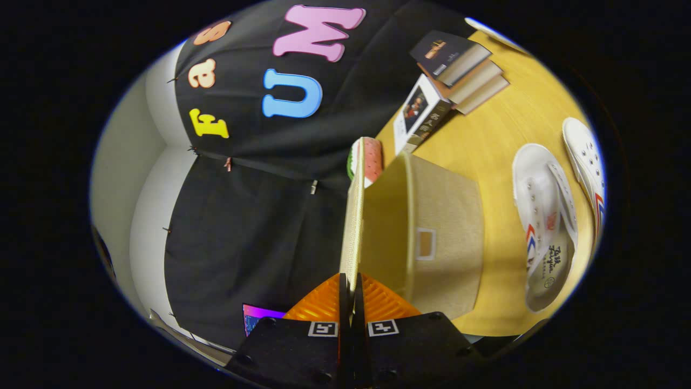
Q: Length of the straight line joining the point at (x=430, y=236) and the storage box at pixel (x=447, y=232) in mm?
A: 37 mm
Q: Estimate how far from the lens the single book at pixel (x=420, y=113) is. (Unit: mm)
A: 372 mm
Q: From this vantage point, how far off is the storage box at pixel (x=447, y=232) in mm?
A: 198 mm
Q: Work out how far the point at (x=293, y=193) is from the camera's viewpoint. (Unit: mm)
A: 1227 mm
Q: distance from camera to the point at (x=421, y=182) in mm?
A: 200 mm
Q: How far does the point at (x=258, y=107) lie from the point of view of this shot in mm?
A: 740 mm
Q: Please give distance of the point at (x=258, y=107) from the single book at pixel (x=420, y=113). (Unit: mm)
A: 836 mm
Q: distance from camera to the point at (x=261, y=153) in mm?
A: 1110 mm
